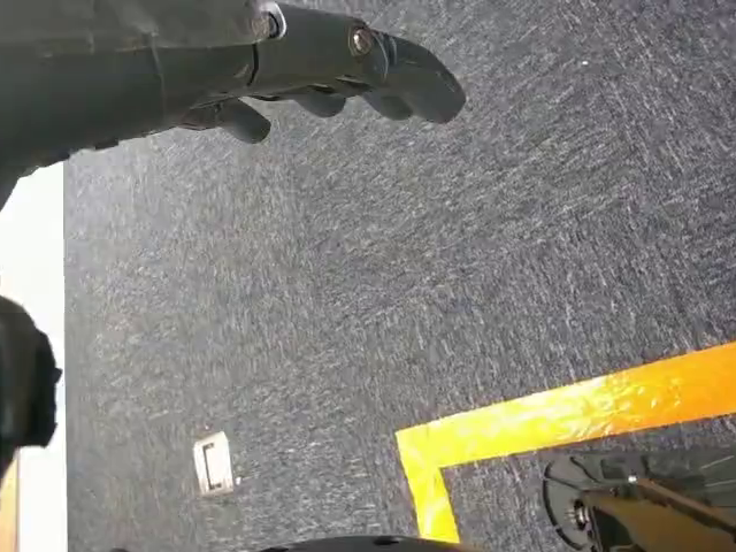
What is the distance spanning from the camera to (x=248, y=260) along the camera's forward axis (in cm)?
85.7

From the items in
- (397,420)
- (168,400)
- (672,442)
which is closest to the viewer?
(672,442)

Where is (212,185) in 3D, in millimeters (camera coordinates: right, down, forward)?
(-311, -179, 964)

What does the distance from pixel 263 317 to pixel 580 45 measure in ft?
1.913

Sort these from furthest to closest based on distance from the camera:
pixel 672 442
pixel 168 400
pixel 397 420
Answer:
pixel 168 400
pixel 397 420
pixel 672 442

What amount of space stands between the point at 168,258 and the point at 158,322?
137 millimetres

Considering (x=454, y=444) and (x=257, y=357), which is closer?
(x=454, y=444)

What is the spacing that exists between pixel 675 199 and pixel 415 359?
0.330 m

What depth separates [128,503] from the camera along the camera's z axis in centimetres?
99.2

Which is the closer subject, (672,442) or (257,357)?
(672,442)

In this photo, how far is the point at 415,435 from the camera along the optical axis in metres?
0.613

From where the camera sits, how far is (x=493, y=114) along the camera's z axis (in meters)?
0.618

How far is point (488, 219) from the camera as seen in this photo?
601mm

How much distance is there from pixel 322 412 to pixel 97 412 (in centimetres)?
71.6

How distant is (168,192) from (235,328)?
1.313ft

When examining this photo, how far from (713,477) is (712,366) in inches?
3.71

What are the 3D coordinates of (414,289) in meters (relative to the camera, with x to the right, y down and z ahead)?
(0.059, 0.017, 0.648)

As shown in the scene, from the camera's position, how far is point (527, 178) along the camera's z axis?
579mm

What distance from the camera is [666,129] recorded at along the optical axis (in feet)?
1.639

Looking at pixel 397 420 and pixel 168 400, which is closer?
pixel 397 420

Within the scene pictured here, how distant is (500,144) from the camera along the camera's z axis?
60.6 centimetres

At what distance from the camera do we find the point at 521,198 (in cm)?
58.1

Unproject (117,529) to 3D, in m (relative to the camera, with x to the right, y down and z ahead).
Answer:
(-0.529, 0.537, 1.002)
